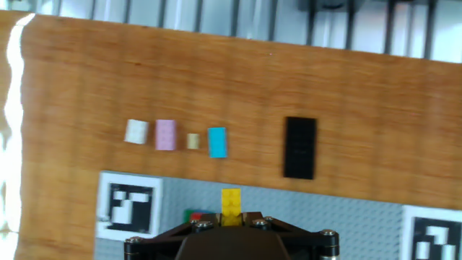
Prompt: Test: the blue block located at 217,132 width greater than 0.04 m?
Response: No

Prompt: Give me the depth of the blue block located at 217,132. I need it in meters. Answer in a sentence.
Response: Looking through the camera, the blue block located at 217,132 is about 0.345 m away.

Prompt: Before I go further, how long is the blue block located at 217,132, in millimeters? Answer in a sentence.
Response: The span of the blue block located at 217,132 along its longest direction is 31 mm.

